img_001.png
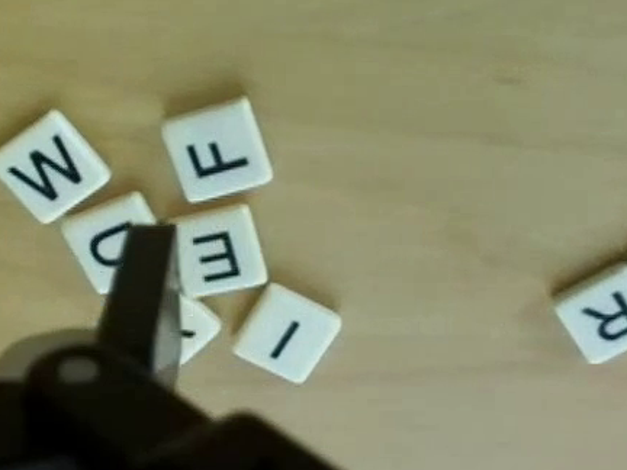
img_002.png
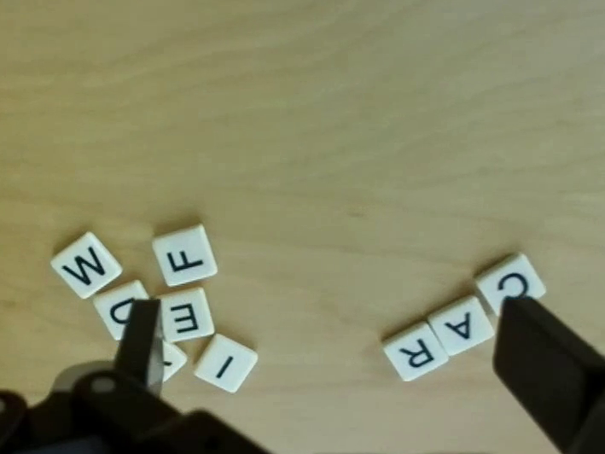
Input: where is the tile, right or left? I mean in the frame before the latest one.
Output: Right.
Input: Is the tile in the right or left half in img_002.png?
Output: Right.
